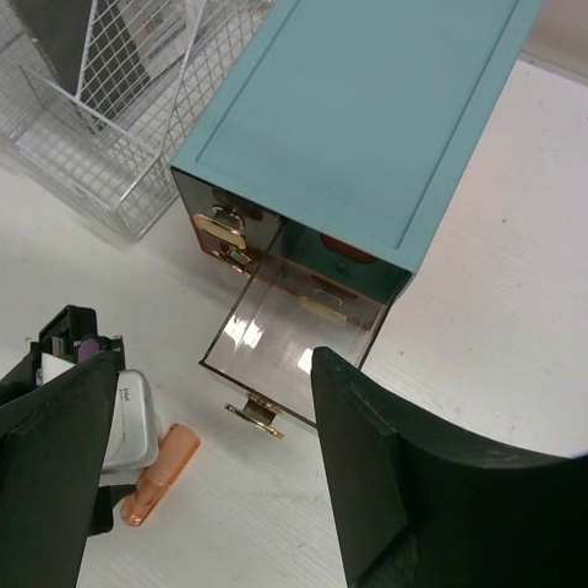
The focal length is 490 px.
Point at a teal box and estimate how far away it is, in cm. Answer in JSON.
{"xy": [319, 168], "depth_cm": 29.3}
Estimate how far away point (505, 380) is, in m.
0.38
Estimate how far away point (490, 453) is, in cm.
6.9
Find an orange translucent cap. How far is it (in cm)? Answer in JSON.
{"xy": [180, 444], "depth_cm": 38.0}
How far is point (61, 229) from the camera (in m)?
0.46
